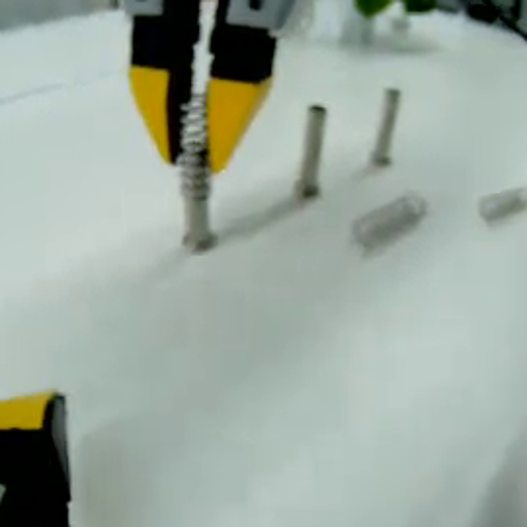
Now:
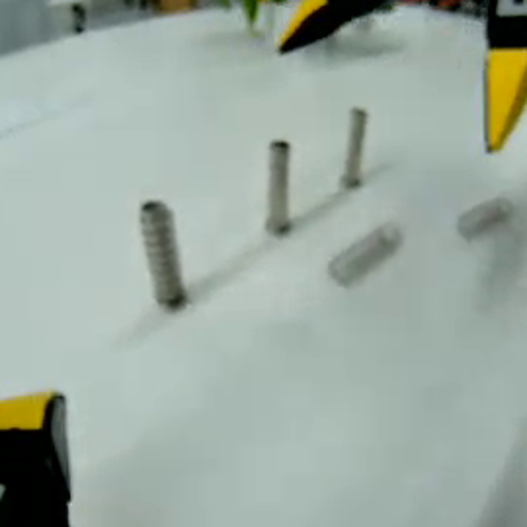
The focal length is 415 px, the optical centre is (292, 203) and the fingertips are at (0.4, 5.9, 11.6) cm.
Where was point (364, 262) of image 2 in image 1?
[388, 231]
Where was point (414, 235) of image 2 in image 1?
[437, 213]
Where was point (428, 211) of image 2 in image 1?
[452, 193]
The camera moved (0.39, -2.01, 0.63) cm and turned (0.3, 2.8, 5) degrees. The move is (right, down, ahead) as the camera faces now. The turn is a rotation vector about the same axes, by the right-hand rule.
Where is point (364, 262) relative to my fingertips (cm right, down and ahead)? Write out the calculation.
Match in image 1: (388, 231)
Lens distortion: small
Without the rotation = (388, 231) rotated by (-0.3, -2.8, -5) degrees = (369, 225)
Parallax in y = 225 − 262 = -37 px
Pixels from centre = 225 − 203 = 22 px
Depth = (focal length × move down − pixels from centre × move ahead) ÷ parallax = (415 × (-2.01) − 22 × 0.63) ÷ (-37) = (-834.15 − 13.86) ÷ (-37) = -848.01 ÷ (-37) = 22.9 cm
Right of the camera = (x − centre x) × depth ÷ focal length = (364 − 292) × 22.9 ÷ 415 = 4.0 cm
Down from the camera = (y − centre y) × depth ÷ focal length = (262 − 203) × 22.9 ÷ 415 = 3.3 cm
From the fingertips = (right, down, depth) − fingertips = (4.0, 3.3, 22.9) − (0.4, 5.9, 11.6) = (3.6, -2.6, 11.3) cm
Between the fingers? no
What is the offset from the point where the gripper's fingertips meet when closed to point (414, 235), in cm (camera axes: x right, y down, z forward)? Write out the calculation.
Match in image 1: (437, 213)
Lens distortion: small
Without the rotation = (437, 213) rotated by (-0.3, -2.8, -5) degrees = (415, 203)
Parallax in y = 203 − 235 = -32 px
Pixels from centre = 203 − 203 = 0 px
Depth = (focal length × move down − pixels from centre × move ahead) ÷ parallax = (415 × (-2.01) − 0 × 0.63) ÷ (-32) = (-834.15 − 0) ÷ (-32) = -834.15 ÷ (-32) = 26.1 cm
Right of the camera ≈ 7.9 cm
Down from the camera ≈ 2.1 cm
From the fingertips = (right, down, depth) − fingertips = (7.9, 2.1, 26.1) − (0.4, 5.9, 11.6) = (7.5, -3.8, 14.5) cm
Between the fingers? no
